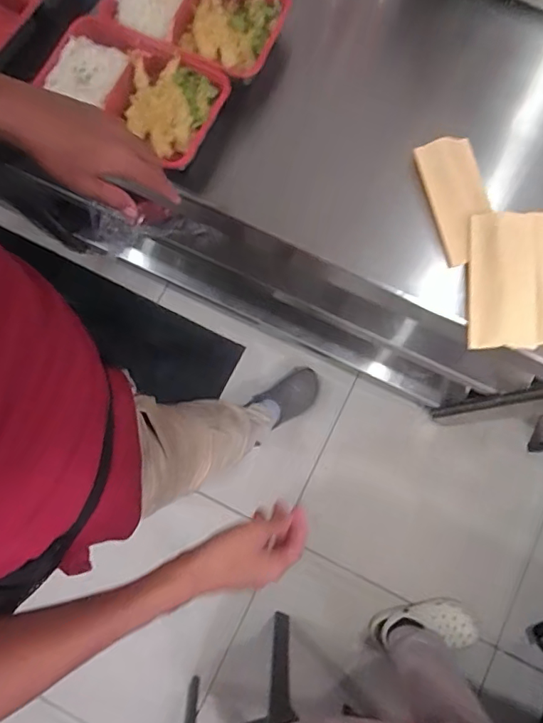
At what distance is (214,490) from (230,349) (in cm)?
37.2

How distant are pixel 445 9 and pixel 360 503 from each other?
3.452ft

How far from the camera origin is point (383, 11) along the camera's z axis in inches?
27.86

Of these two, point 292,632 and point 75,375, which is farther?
point 292,632

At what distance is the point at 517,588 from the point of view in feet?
4.088

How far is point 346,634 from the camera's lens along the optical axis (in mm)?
1227

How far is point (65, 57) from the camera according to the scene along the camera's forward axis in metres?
0.603

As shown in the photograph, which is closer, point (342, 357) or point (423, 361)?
point (423, 361)

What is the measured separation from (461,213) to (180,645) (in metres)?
1.153

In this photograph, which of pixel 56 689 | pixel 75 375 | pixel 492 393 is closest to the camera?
pixel 75 375

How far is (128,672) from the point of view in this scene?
1.214m

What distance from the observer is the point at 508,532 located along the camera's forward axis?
127.7 centimetres

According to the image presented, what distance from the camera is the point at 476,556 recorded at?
127.5 cm

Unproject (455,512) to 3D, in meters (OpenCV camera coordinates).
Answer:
(0.488, 0.400, 1.303)

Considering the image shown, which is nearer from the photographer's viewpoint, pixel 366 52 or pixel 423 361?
pixel 366 52

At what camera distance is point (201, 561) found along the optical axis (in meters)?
0.434

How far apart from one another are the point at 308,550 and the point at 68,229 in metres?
1.027

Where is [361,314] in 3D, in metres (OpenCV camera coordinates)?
(0.164, -0.085, 0.888)

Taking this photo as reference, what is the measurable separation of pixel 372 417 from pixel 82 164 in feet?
3.402

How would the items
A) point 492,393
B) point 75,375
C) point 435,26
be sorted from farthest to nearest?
1. point 492,393
2. point 435,26
3. point 75,375

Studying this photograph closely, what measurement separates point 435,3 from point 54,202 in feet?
3.110

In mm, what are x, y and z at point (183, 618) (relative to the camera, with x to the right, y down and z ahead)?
(-214, 629, 1231)

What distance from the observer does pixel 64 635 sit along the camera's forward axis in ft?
1.262
